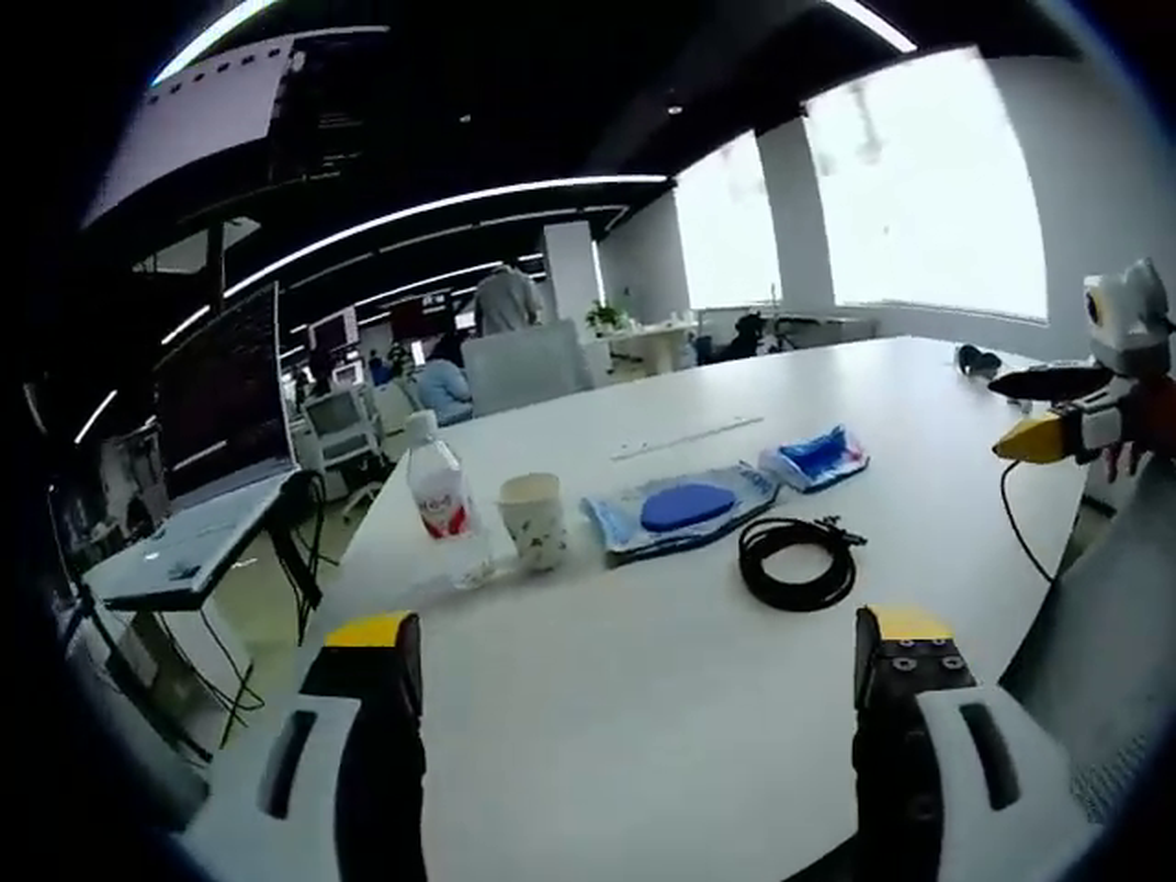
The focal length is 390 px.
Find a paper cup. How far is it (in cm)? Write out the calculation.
Location: (531, 520)
Opposite edges: (505, 526), (564, 518)
Size in the image = √((564 − 505)² + (526 − 518)²) = 60 px
Real size ≈ 5.6 cm
Distance = focal length × real size / size in the image = 390 × 5.6 / 60 = 36.4 cm
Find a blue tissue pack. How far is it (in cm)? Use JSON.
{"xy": [818, 456], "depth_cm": 46.4}
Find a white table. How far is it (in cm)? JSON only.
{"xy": [607, 708], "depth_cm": 21.5}
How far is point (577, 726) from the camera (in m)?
0.202
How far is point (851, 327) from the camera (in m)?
2.177
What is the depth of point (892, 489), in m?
0.385
